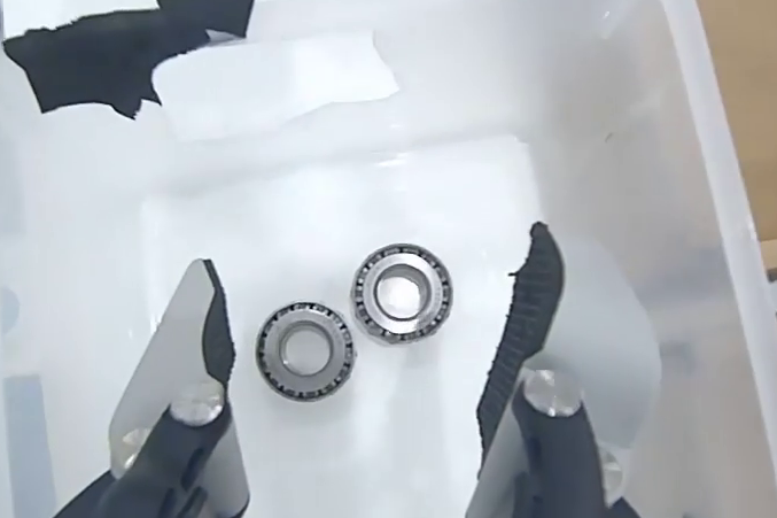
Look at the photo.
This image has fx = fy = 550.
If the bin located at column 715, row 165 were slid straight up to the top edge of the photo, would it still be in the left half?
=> no
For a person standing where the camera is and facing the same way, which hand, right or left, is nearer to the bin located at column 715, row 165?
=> right
